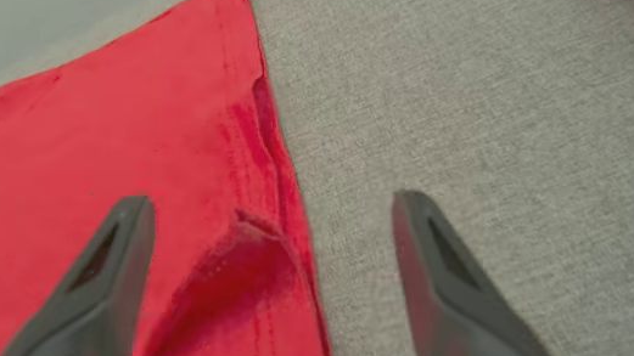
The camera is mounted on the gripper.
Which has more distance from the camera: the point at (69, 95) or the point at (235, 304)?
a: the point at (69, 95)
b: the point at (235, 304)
a
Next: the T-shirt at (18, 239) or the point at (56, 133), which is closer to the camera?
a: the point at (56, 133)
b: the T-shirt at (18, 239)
b
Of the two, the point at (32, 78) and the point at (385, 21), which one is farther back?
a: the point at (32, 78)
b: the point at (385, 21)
a
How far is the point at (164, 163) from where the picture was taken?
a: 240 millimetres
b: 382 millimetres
a
